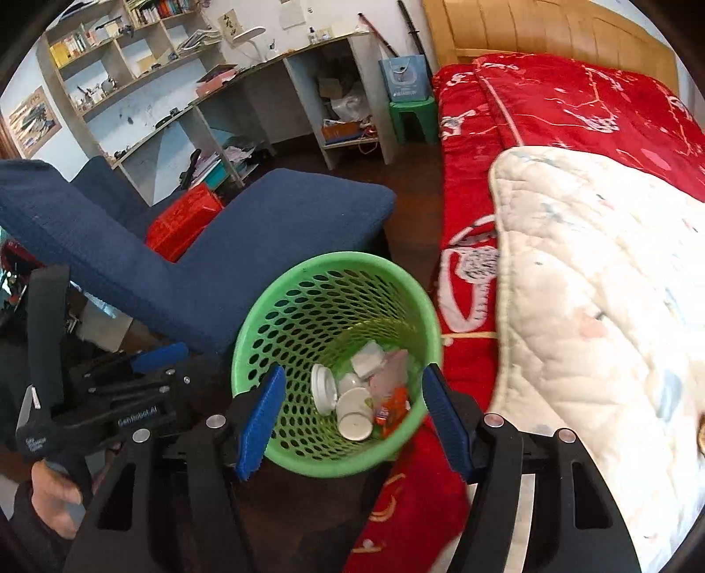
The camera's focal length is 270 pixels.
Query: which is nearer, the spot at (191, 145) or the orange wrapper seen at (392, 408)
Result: orange wrapper seen at (392, 408)
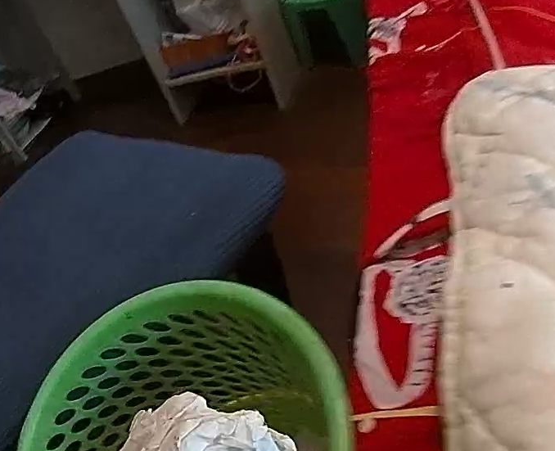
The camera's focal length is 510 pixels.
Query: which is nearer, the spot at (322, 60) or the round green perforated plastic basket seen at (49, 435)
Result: round green perforated plastic basket seen at (49, 435)
